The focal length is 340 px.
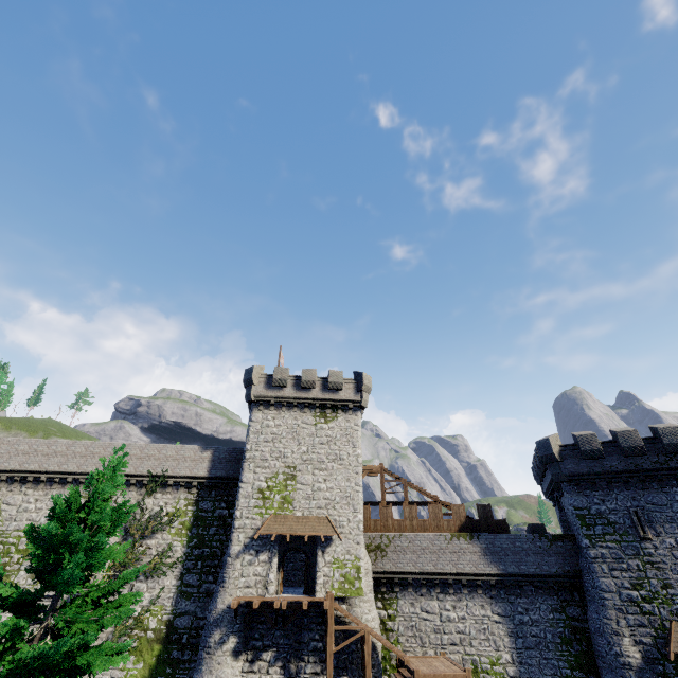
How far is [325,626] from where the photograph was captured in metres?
22.4

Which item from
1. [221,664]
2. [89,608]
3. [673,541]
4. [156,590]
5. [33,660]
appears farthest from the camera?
[156,590]

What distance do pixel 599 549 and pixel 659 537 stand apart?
3.68 meters

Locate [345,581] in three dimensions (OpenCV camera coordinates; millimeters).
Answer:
(488, 17160, 24031)

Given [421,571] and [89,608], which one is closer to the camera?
[89,608]

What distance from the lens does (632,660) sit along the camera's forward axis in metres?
20.2

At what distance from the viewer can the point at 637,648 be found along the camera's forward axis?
20.5 meters

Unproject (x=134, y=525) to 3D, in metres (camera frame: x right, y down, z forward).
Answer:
(-16.07, 14.66, 26.58)

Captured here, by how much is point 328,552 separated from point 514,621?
1381 centimetres

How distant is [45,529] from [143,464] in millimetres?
21173

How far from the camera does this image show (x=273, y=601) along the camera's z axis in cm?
2359

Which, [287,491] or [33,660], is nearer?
[33,660]

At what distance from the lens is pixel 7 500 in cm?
2689

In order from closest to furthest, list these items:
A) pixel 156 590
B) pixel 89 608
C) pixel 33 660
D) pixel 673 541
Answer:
pixel 33 660 → pixel 89 608 → pixel 673 541 → pixel 156 590

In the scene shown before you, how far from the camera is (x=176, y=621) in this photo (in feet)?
79.3

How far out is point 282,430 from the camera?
29.2 meters

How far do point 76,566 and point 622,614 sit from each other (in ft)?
98.6

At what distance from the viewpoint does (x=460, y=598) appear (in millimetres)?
25031

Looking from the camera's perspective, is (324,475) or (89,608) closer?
(89,608)

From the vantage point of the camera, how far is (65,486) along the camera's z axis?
2767 cm

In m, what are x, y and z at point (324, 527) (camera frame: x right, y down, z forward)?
(-1.07, 14.01, 25.27)

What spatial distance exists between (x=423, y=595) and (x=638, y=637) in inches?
508

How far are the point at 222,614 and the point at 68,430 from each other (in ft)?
234
